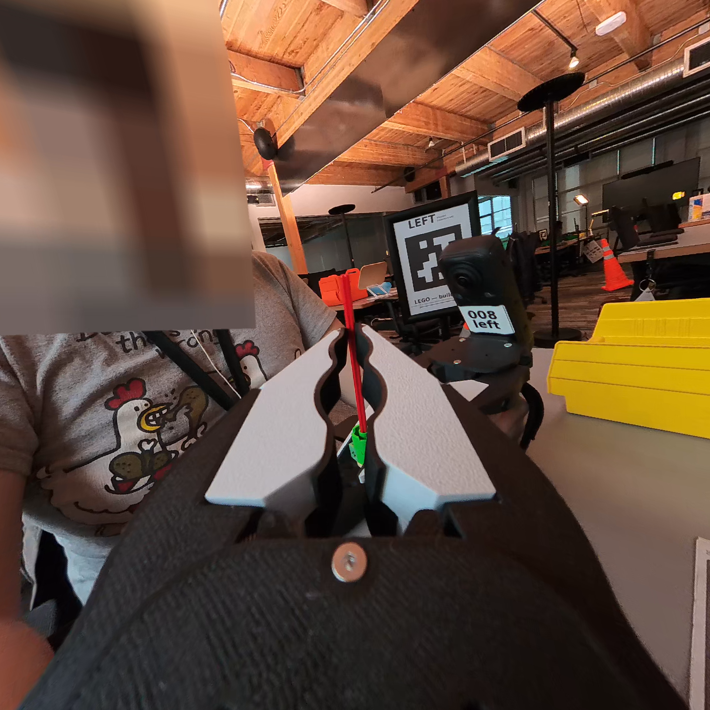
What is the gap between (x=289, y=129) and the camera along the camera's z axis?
3.920m

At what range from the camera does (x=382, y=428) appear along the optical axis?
8.1 centimetres

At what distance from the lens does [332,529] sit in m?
0.268

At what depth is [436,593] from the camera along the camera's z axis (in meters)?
0.047

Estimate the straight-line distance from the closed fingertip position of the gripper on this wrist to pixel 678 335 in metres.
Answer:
0.535

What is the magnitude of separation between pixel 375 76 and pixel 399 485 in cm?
430.8

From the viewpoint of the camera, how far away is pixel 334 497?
29.2 centimetres

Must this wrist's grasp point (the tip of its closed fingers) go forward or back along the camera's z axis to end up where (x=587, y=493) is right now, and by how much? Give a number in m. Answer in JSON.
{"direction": "forward", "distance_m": 0.113}

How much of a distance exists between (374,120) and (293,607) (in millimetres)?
4590

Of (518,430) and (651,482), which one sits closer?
(518,430)

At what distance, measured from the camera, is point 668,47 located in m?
4.302

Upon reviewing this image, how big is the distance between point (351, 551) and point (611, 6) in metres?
5.591

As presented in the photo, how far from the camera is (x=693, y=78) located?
410.7cm

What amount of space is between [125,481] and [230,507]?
0.314 m

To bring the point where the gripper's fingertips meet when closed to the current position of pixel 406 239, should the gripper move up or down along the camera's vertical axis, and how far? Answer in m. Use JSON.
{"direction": "up", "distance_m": 0.307}

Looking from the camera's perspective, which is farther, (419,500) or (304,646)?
(419,500)

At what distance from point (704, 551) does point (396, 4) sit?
12.900ft

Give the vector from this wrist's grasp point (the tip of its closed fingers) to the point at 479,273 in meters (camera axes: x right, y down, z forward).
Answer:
(0.091, -0.046, 0.060)

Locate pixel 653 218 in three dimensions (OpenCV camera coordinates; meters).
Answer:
(3.215, -1.467, 3.207)

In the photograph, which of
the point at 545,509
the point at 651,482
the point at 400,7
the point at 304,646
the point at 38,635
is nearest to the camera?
the point at 304,646

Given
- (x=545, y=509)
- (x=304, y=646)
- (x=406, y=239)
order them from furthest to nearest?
(x=406, y=239) → (x=545, y=509) → (x=304, y=646)

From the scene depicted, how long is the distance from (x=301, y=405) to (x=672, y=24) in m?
7.577

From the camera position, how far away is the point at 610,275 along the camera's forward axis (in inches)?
159.17

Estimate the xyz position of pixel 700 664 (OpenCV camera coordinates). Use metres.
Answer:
(0.177, 0.159, 0.153)

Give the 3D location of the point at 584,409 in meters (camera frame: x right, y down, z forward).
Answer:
(0.287, 0.068, 0.372)

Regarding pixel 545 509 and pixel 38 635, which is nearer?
pixel 545 509

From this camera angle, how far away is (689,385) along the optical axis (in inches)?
11.41
